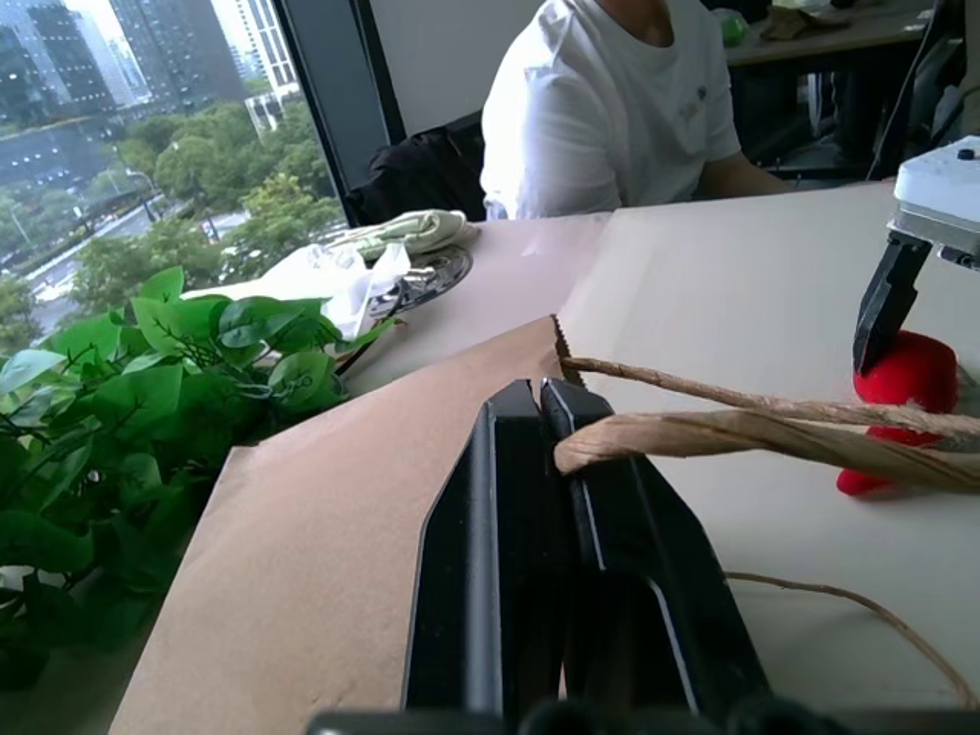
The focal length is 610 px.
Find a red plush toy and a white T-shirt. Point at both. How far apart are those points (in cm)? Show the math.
Red plush toy: pixel (916, 371), depth ~ 28.3 cm
White T-shirt: pixel (604, 121), depth ~ 79.7 cm
Offset in the image plane ~ 33.7 cm
Depth offset = 79.7 - 28.3 = 51.4 cm
Total distance = sqrt(offset in the image plane**2 + depth offset**2) = sqrt(33.7**2 + 51.4**2) = 61.5 cm
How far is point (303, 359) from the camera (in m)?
0.420
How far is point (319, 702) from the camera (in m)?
0.124
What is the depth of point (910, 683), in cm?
19.4
